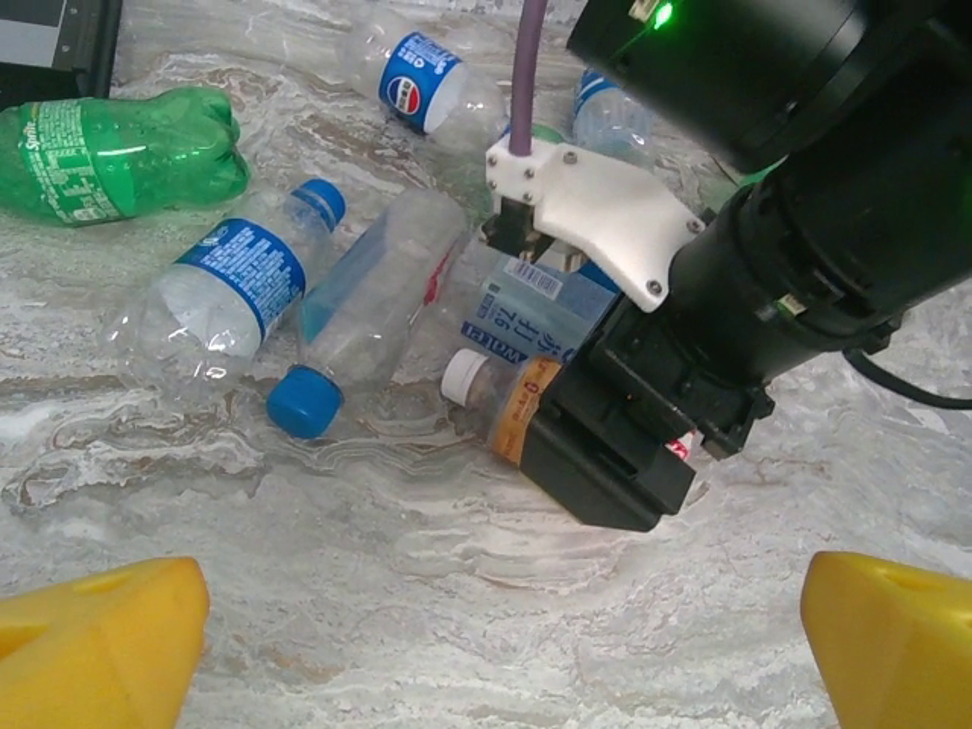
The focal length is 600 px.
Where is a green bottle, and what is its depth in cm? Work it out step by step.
Position in the image: (88, 160)
Opposite edges: (115, 101), (127, 217)
Apparent size = √((127 − 115)² + (217 − 101)²) = 117 px
True size ≈ 5.9 cm
Depth = focal length × true size ÷ apparent size = 600 × 5.9 ÷ 117 = 30.3 cm
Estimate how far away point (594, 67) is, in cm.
14.6
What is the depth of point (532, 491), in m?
0.325
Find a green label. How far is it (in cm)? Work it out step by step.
Position in the image: (55, 152)
Opposite edges: (33, 176), (90, 155)
Apparent size = √((90 − 33)² + (176 − 155)²) = 61 px
True size ≈ 2.9 cm
Depth = focal length × true size ÷ apparent size = 600 × 2.9 ÷ 61 = 28.5 cm
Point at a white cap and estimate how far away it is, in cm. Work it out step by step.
Position in the image: (467, 363)
Opposite edges: (449, 400), (473, 351)
Apparent size = √((473 − 449)² + (400 − 351)²) = 55 px
True size ≈ 3.0 cm
Depth = focal length × true size ÷ apparent size = 600 × 3.0 ÷ 55 = 32.7 cm
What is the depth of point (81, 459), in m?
0.268
